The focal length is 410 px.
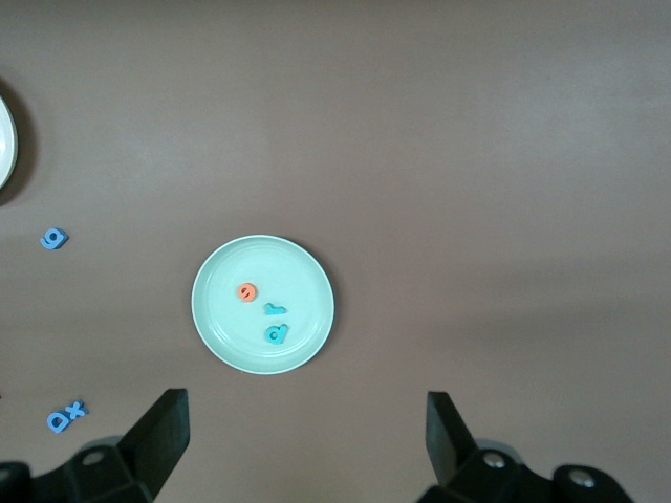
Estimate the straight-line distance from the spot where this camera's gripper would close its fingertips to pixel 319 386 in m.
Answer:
0.458

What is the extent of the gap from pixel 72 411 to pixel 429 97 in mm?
696

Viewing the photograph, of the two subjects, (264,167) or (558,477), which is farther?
(264,167)

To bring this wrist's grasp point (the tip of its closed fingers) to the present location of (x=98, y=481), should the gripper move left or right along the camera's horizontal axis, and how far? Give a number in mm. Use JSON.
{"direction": "left", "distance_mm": 47}

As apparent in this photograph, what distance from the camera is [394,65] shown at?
53.1 cm

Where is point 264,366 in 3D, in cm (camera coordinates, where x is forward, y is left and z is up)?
(58.2, 10.5, -16.3)

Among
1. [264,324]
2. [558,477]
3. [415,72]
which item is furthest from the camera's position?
[264,324]

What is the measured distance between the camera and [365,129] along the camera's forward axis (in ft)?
1.786

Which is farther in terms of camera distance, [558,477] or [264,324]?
[264,324]

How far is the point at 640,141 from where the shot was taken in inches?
21.01

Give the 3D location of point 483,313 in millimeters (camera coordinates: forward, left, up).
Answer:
(575, -207, -86)

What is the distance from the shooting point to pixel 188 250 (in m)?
0.578

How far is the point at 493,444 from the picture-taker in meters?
0.604

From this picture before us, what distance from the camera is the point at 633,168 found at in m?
0.539

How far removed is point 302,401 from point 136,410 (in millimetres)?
257

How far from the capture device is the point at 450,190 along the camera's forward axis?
552 mm

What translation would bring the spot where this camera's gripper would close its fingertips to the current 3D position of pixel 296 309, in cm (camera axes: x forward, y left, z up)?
(41.5, 4.9, -2.1)

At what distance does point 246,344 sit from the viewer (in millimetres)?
589

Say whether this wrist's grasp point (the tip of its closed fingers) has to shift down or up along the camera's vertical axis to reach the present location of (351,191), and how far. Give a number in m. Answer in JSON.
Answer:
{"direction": "up", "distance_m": 0.145}

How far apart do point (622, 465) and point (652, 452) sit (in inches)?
1.86

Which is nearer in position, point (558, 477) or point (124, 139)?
point (558, 477)

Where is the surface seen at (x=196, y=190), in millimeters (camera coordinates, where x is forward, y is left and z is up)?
(565, 197, 88)

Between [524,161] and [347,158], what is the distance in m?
0.238

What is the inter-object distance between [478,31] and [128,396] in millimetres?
720

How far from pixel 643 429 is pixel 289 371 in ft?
1.728

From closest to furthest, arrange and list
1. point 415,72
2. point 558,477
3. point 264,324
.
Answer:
point 558,477
point 415,72
point 264,324

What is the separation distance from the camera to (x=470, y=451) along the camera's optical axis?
0.369 feet
